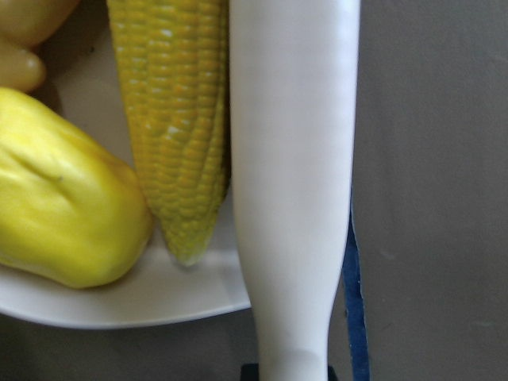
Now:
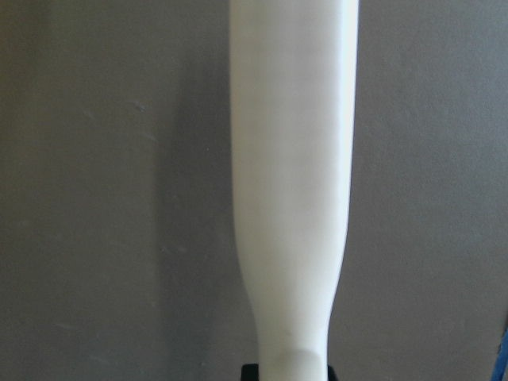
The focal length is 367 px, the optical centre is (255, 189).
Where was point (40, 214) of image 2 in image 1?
[447, 203]
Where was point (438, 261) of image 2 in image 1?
out of view
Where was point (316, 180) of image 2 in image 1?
moved
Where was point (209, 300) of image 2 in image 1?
out of view
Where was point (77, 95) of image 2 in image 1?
[483, 38]
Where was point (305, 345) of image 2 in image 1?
moved
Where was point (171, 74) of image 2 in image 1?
out of view
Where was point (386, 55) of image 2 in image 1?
out of view
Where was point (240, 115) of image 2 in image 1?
moved
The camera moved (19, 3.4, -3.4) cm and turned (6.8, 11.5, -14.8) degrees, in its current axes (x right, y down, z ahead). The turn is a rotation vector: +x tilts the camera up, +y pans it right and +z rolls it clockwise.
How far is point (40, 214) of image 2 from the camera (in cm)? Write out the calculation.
Same point in image 1: (447, 203)
Lens distortion: small
With the camera's turn undone = (447, 203) rotated by (-6.8, -11.5, 14.8) degrees = (350, 281)
Shift in x = 350 - 40 = 310 px
Pixels from centre = 350 - 255 = 95 px
Depth = (focal length * move right - pixels from centre * move ahead) / shift = (367 * 19 - 95 * (-3.4)) / 310 = (6973 - (-323)) / 310 = 7296 / 310 = 23.5 cm
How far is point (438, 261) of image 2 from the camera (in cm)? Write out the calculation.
Same point in image 1: out of view, so can't triangulate
Estimated depth: about 26.7 cm
